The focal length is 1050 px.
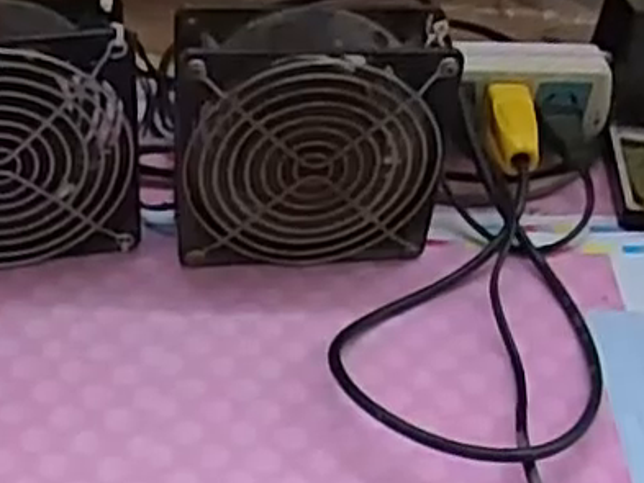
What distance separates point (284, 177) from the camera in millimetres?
465

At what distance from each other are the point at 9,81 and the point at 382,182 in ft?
0.548

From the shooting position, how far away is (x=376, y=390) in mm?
450

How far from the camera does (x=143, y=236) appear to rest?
1.661 feet

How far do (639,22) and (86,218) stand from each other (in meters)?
0.312

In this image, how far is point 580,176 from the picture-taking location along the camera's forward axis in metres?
0.555

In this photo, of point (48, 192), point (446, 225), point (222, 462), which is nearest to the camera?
point (222, 462)

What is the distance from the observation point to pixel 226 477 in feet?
1.351

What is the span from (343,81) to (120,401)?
162mm

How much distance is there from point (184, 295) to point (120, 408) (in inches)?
2.77

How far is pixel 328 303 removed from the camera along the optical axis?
0.490 metres

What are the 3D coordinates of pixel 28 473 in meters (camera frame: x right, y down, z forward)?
(-0.113, 0.090, 0.405)

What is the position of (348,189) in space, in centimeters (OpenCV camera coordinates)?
(1.2, -2.4, 47.4)

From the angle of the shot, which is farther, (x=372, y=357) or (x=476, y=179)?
(x=476, y=179)

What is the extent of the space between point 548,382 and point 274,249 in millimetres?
137

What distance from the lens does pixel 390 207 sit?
48.6 cm

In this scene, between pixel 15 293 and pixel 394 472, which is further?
pixel 15 293

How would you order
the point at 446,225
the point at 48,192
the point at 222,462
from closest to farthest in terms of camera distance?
the point at 222,462
the point at 48,192
the point at 446,225

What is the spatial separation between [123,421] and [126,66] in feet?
0.482

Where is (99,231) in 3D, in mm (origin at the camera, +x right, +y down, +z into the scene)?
(-104, -5, 487)

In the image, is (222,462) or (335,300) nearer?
(222,462)

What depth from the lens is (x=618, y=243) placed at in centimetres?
53.2

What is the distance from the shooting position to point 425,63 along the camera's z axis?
1.461 feet
